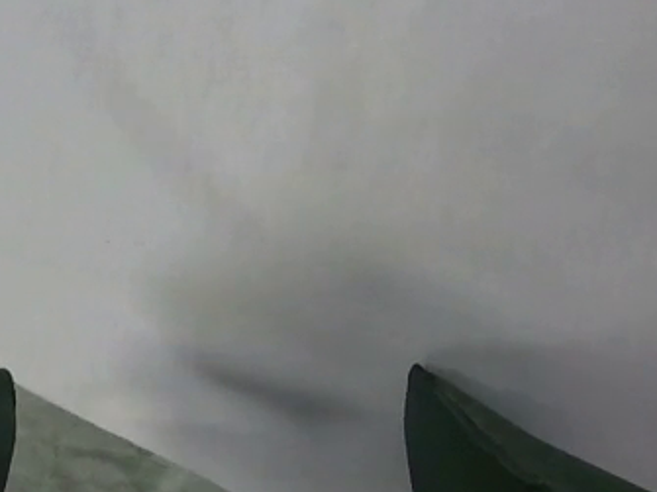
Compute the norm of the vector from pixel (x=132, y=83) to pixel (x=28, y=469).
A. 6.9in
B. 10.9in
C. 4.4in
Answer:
C.
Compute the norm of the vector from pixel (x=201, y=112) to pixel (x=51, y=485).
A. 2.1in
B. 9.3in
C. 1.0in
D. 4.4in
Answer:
D.
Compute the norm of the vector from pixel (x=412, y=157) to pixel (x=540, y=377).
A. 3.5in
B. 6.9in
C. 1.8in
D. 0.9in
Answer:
C.
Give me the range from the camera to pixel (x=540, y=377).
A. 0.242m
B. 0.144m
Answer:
B.
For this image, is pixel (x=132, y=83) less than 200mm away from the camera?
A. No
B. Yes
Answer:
B.
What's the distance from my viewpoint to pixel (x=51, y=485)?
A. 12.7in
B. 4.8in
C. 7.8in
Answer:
C.
